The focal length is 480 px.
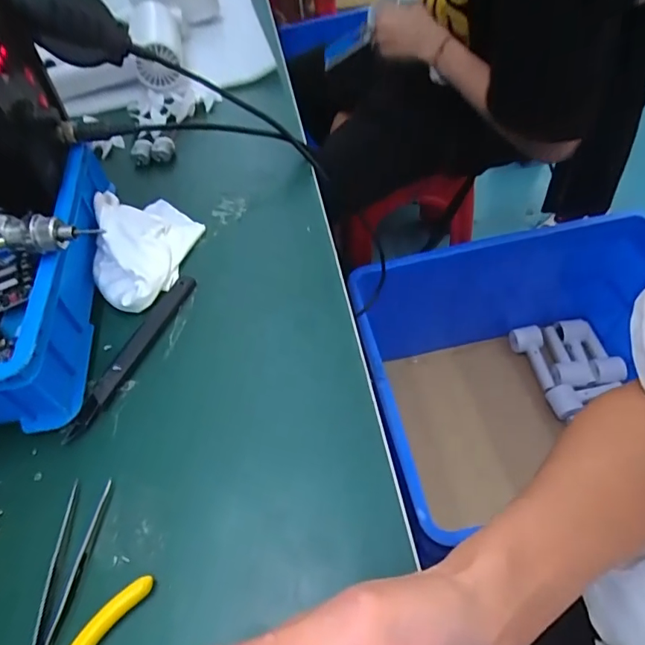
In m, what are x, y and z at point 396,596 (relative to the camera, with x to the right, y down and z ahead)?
(0.028, 0.104, 0.182)

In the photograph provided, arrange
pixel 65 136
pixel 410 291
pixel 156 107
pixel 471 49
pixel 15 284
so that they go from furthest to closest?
pixel 410 291
pixel 471 49
pixel 156 107
pixel 65 136
pixel 15 284

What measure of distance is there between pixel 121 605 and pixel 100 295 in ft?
0.73

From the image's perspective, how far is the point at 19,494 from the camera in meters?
0.29

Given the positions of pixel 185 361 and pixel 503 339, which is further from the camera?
pixel 503 339

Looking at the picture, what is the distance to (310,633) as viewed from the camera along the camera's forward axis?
0.558 feet

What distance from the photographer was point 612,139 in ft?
3.57

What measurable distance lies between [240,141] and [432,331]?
2.473ft

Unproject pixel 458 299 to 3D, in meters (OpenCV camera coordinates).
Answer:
(0.290, -0.050, 1.020)

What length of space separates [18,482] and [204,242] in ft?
0.72

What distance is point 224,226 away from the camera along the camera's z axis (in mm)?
418

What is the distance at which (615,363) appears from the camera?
102.0 cm

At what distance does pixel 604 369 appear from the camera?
1.02 metres

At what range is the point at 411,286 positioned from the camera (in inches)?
37.74

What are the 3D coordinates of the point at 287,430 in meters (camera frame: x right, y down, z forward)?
(-0.023, 0.071, 0.312)

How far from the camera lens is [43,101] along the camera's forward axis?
35.3 cm

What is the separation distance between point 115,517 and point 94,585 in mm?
35

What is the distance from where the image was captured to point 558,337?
1.10m

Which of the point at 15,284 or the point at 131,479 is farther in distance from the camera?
the point at 15,284

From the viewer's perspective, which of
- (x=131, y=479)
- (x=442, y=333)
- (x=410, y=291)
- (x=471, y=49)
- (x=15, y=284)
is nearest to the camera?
(x=131, y=479)

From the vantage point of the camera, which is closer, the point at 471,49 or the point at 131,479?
the point at 131,479

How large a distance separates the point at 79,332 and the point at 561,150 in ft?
1.91

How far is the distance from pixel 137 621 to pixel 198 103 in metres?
0.49
